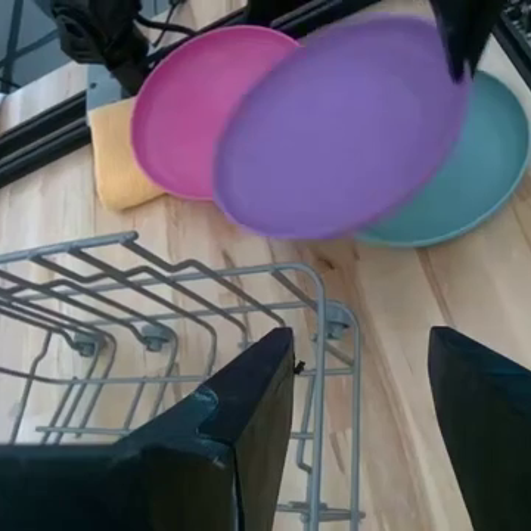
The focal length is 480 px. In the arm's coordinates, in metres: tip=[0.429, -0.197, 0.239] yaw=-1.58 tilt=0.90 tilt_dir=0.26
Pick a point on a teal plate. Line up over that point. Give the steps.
Teal plate: pixel (466, 162)
Where the gripper would land: (455, 470)
Error right in the image ≈ 0.040 m
Error up in the image ≈ 0.235 m
Image right, in the arm's axes = (cos(yaw), sin(yaw)) = (cos(-1.58), sin(-1.58)) = (-0.009, -1.000)
Image up, in the arm's axes = (-sin(yaw), cos(yaw)) = (1.000, -0.009)
Move = error right · image right + error up · image up = 0.040 · (-0.009, -1.000) + 0.235 · (1.000, -0.009) = (0.235, -0.042) m
Goal = tip + move = (0.429, -0.197) + (0.235, -0.042) = (0.664, -0.239) m
Length of the move = √(0.235² + (-0.042)²) = 0.239 m
Lined up already (within 0.02 m)? 0.239 ≥ 0.02, so no
